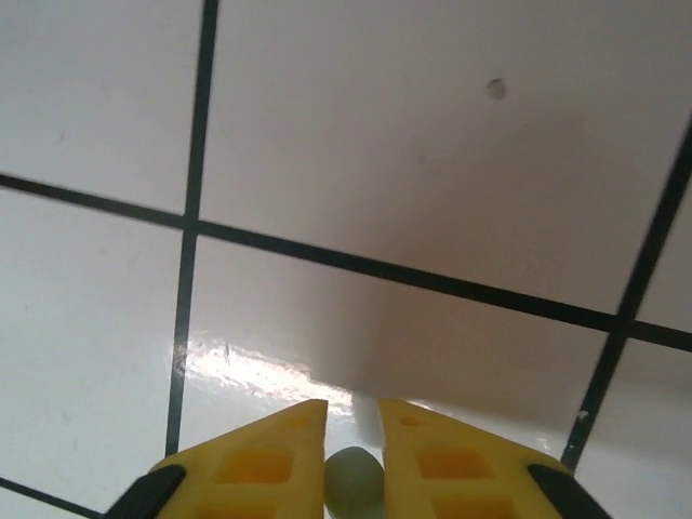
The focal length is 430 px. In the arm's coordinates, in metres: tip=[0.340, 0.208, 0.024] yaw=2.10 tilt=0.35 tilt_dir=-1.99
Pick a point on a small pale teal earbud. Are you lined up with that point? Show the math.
Small pale teal earbud: at (353, 483)
Going straight down, the gripper lands at: (364, 395)
Gap right in the image ≈ 0.000 m
Gap up in the image ≈ -0.009 m
Image right, in the arm's axes = (cos(yaw), sin(yaw)) = (cos(2.10), sin(2.10)) = (-0.505, 0.863)
Image up, in the arm's axes = (-sin(yaw), cos(yaw)) = (-0.863, -0.505)
Move = gap right × image right + gap up × image up = 0.000 × (-0.505, 0.863) + (-0.009) × (-0.863, -0.505) = (0.008, 0.005) m
New position = tip + move = (0.340, 0.208) + (0.008, 0.005) = (0.348, 0.213) m
Distance to move = √(0.008² + 0.005²) = 0.009 m
Lined up (within 0.02 m)? 0.009 < 0.02, so yes
